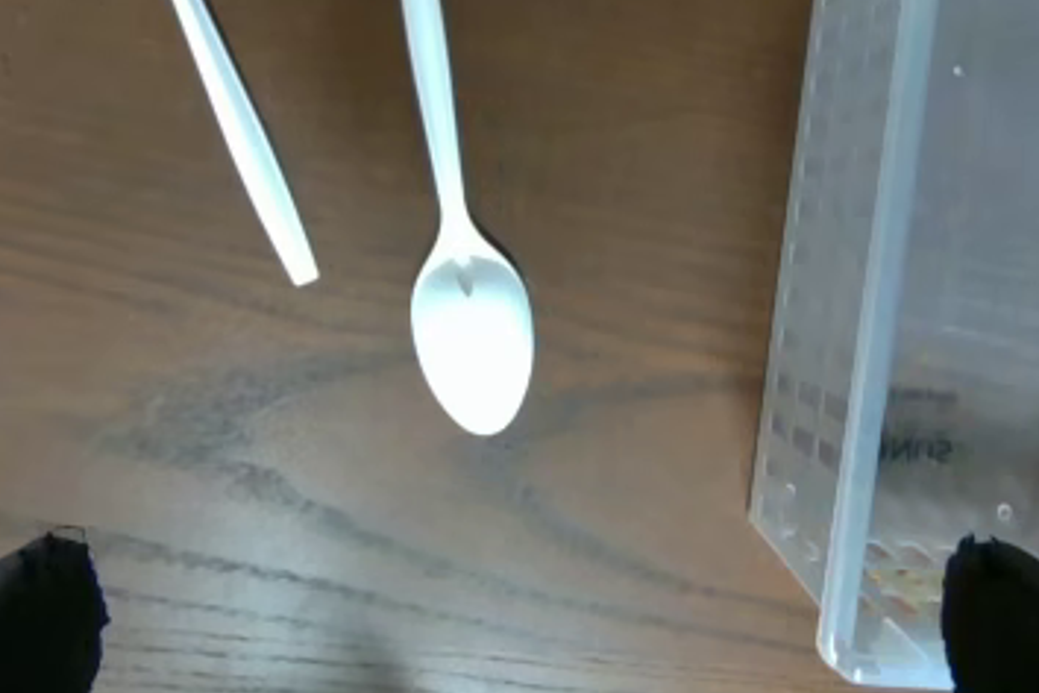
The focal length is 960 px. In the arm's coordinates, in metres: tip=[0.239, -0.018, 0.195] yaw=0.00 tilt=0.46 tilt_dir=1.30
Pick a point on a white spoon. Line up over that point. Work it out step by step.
White spoon: pixel (476, 339)
Going straight down, the gripper lands at: (422, 354)
Gap right in the image ≈ 0.017 m
Gap up in the image ≈ 0.005 m
Image right, in the arm's axes = (cos(yaw), sin(yaw)) = (cos(0.00), sin(0.00)) = (1.000, 0.000)
Image up, in the arm's axes = (-sin(yaw), cos(yaw)) = (0.000, 1.000)
Move = gap right × image right + gap up × image up = 0.017 × (1.000, 0.000) + 0.005 × (0.000, 1.000) = (0.017, 0.005) m
New position = tip + move = (0.239, -0.018) + (0.017, 0.005) = (0.256, -0.013) m
Length of the move = √(0.017² + 0.005²) = 0.018 m
Already lined up (within 0.02 m)? 0.018 < 0.02, so yes
